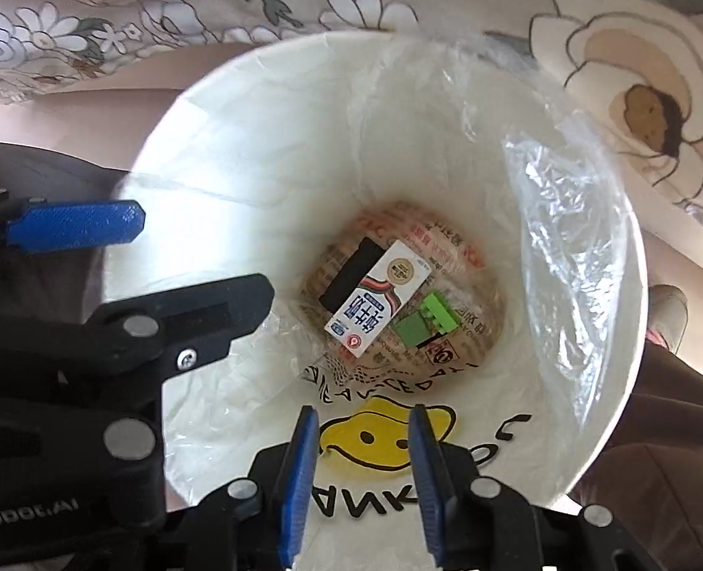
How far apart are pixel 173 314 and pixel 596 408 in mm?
132

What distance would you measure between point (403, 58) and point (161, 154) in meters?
0.123

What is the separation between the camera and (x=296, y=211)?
310 mm

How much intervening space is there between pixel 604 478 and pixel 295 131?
281mm

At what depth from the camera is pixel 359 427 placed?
0.259 m

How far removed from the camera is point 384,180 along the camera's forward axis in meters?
0.287

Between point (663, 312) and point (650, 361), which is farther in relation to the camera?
point (663, 312)

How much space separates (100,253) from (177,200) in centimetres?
5.2

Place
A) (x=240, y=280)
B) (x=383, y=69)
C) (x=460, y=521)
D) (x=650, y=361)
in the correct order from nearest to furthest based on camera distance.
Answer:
(x=460, y=521)
(x=240, y=280)
(x=383, y=69)
(x=650, y=361)

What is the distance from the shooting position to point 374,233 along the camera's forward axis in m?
0.398

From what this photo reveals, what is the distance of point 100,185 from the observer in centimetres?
22.3

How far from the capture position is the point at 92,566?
1.73 inches

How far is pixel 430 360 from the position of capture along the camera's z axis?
370mm

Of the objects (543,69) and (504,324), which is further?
(504,324)

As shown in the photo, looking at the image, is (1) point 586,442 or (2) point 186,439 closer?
(1) point 586,442

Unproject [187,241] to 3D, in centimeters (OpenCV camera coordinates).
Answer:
(-9.8, -2.8, 21.2)

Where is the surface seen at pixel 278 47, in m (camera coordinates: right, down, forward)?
(-0.033, -0.108, 0.145)

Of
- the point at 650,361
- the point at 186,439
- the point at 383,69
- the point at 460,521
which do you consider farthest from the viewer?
the point at 650,361

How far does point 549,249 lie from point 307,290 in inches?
11.54

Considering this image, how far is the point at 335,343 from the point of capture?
38.2cm

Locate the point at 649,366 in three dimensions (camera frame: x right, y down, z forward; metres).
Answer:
(0.238, 0.057, 0.229)

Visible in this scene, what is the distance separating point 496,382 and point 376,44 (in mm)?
225

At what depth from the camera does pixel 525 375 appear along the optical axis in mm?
215
